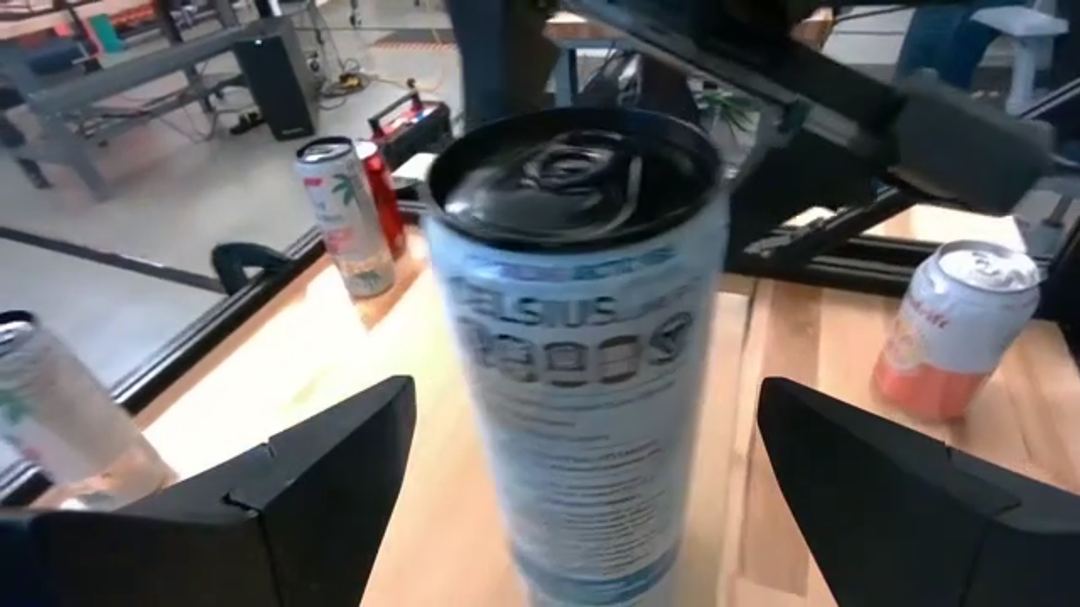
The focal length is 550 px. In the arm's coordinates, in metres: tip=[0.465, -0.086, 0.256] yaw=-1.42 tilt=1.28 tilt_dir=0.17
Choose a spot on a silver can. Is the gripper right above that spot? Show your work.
Silver can: pixel (328, 162)
Where the gripper would land: below the picture
Error right in the picture ≈ -0.208 m
Error up in the picture ≈ 0.390 m
Picture right, in the arm's axes = (cos(yaw), sin(yaw)) = (cos(-1.42), sin(-1.42)) = (0.150, -0.989)
Picture up, in the arm's axes = (-sin(yaw), cos(yaw)) = (0.989, 0.150)
Move = error right × picture right + error up × picture up = -0.208 × (0.150, -0.989) + 0.390 × (0.989, 0.150) = (0.355, 0.264) m
Target = tip + move = (0.465, -0.086) + (0.355, 0.264) = (0.820, 0.178) m
Distance to move = √(0.355² + 0.264²) = 0.442 m
Lined up (within 0.02 m)? 0.442 ≥ 0.02, so no
